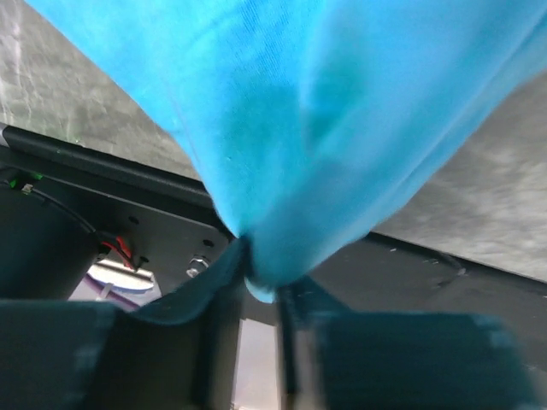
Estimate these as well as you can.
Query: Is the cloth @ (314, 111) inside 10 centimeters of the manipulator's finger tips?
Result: Yes
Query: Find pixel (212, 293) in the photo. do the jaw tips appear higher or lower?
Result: Higher
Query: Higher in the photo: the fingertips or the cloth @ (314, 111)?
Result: The cloth @ (314, 111)
